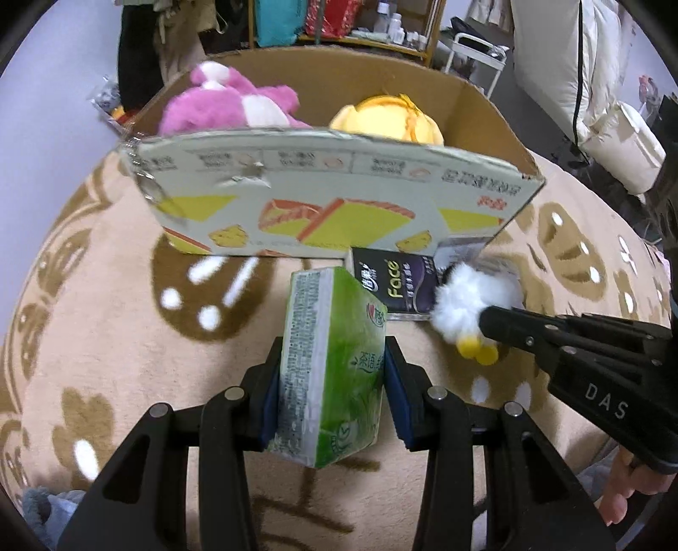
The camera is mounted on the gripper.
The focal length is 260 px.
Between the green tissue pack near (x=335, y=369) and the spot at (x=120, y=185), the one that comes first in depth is the green tissue pack near (x=335, y=369).
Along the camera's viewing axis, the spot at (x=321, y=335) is 90 millimetres out.
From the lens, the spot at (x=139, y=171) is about 98 millimetres away.
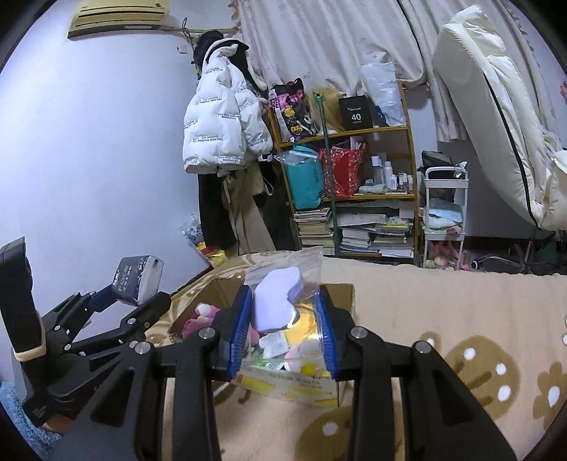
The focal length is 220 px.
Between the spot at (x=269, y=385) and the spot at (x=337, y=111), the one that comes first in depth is the spot at (x=269, y=385).
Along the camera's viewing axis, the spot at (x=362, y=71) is 765 millimetres out.
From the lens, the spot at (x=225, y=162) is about 890 millimetres away.
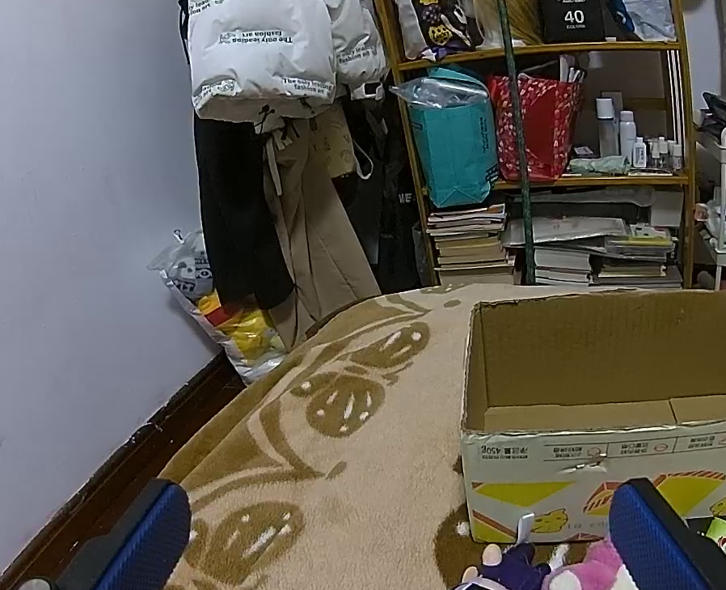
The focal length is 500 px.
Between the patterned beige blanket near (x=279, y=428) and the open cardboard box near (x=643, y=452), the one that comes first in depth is the open cardboard box.
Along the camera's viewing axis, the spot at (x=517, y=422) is 390 millimetres out.
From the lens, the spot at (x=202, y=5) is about 809 millimetres away.
